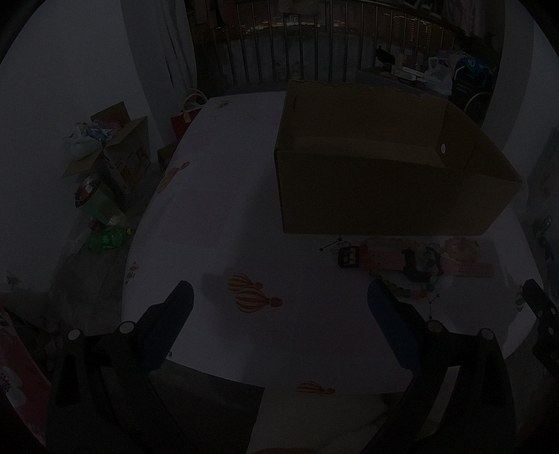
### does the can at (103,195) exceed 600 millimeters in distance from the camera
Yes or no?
yes

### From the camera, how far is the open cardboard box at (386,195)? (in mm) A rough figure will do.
184 millimeters

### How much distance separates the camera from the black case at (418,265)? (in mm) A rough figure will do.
200 millimeters

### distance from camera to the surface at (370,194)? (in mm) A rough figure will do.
186 millimeters

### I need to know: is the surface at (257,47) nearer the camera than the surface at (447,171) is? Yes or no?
no

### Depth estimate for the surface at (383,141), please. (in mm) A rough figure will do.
354 millimeters

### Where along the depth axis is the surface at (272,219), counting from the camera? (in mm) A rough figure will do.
271 millimeters

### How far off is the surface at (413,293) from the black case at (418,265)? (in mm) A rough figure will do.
32 millimeters

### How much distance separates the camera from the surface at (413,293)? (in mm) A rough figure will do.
197 millimeters

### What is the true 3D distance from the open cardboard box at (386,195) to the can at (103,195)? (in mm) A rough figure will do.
1186 millimeters

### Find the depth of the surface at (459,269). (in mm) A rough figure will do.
201 millimeters

